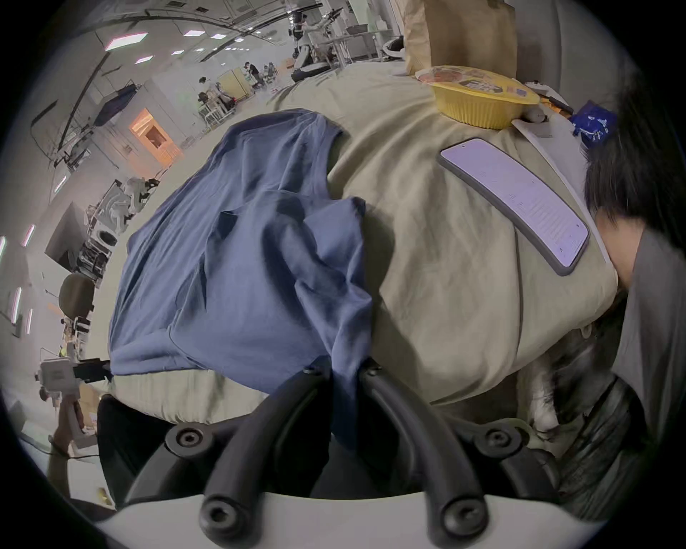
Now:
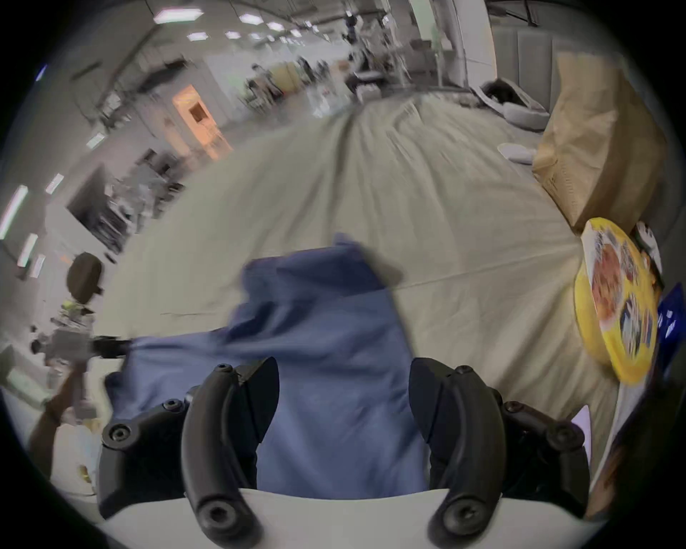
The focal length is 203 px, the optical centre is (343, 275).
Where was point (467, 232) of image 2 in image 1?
[348, 104]
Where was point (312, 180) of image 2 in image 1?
hidden
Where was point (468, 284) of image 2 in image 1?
[346, 116]
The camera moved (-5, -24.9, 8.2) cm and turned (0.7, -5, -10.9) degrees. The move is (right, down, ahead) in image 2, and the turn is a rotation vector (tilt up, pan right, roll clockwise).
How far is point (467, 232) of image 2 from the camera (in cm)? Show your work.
In image 1: (348, 104)
Lens distortion: too large to triangulate
Depth ≈ 20.3 cm
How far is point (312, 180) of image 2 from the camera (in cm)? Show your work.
In image 1: hidden, so can't triangulate
Depth ≈ 34.4 cm
